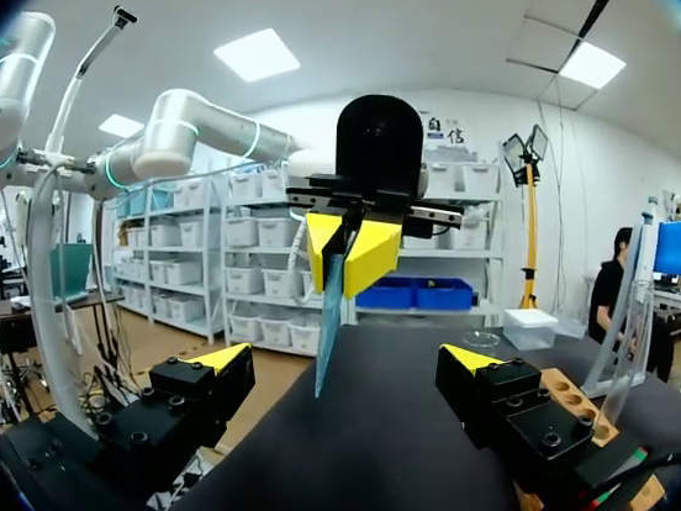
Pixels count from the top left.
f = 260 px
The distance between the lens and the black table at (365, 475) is 19.0 centimetres.
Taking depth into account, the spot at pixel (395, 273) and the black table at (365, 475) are 223.7 centimetres apart.
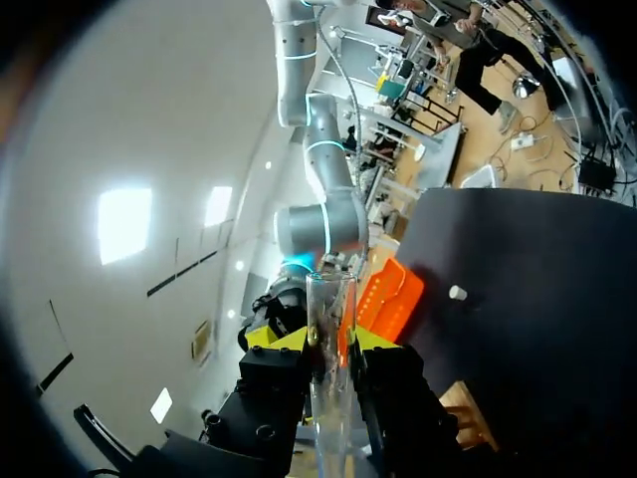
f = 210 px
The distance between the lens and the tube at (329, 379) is 9.8 centimetres.
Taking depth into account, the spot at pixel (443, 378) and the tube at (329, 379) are 29.1 centimetres apart.
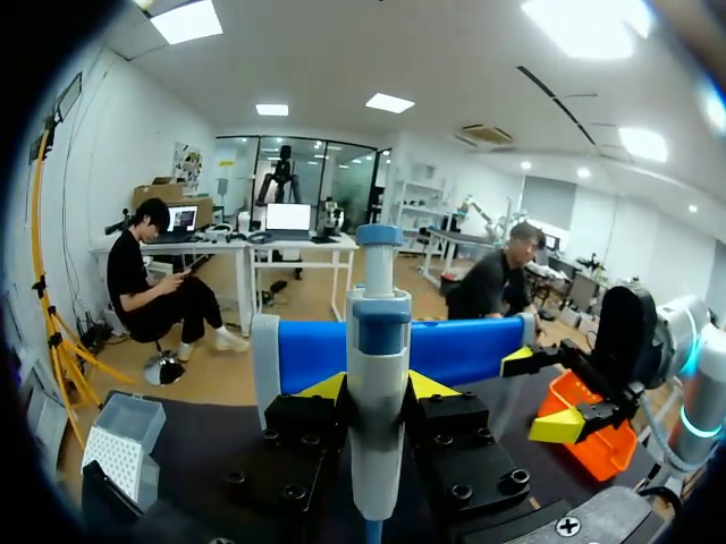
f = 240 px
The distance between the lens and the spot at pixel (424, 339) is 20.6 centimetres.
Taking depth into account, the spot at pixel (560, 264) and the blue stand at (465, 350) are 542.2 centimetres apart.
